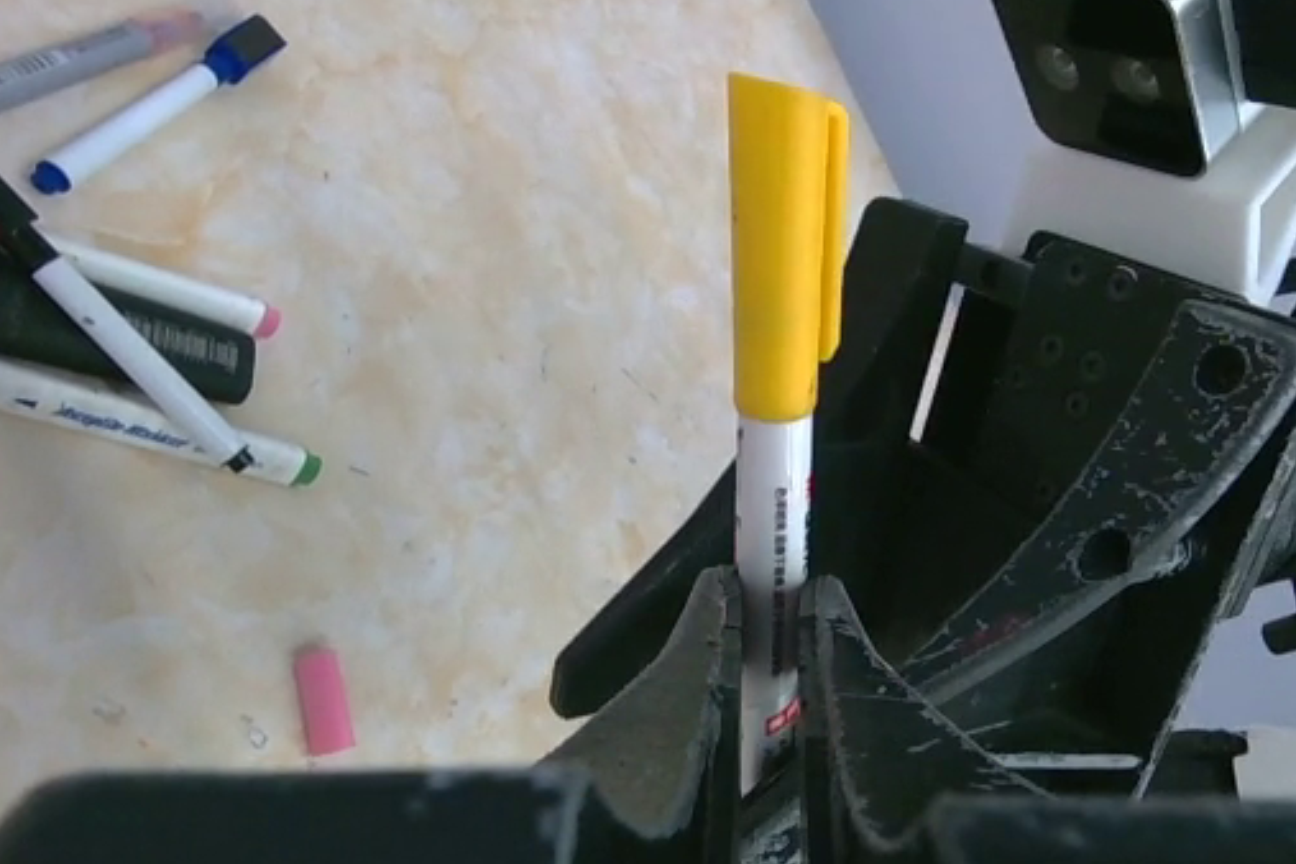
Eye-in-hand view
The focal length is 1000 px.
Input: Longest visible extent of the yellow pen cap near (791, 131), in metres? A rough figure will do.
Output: 0.04
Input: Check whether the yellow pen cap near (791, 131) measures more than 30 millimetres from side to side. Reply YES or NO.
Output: NO
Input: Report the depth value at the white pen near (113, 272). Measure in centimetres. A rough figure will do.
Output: 28
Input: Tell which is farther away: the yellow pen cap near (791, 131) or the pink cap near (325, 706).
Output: pink cap
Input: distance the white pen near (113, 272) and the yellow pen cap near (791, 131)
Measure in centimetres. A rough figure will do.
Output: 25
